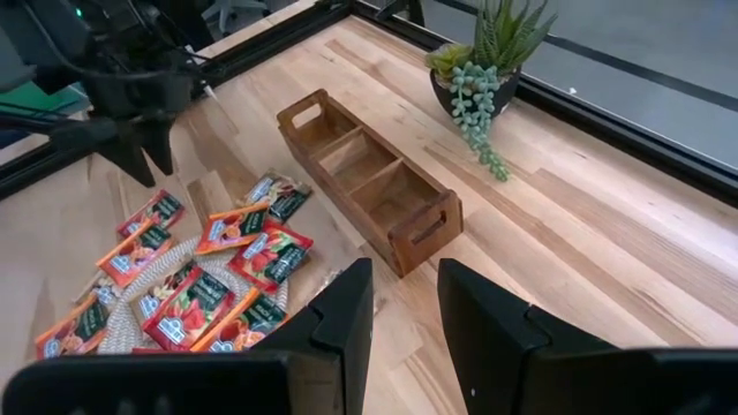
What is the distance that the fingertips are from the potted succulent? 33.5 cm
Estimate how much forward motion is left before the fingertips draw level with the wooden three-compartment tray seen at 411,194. 27.2 cm
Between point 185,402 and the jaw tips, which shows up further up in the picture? the jaw tips
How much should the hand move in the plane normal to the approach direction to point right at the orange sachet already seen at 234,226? left: 16.9 cm and down: 11.0 cm
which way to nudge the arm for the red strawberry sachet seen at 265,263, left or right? left
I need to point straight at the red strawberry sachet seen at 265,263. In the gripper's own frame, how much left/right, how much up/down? left: 12.1 cm and down: 12.7 cm
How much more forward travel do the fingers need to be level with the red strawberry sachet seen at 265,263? 23.4 cm
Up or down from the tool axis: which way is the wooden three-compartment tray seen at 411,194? down
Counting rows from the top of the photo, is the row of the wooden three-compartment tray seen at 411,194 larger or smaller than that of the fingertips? smaller
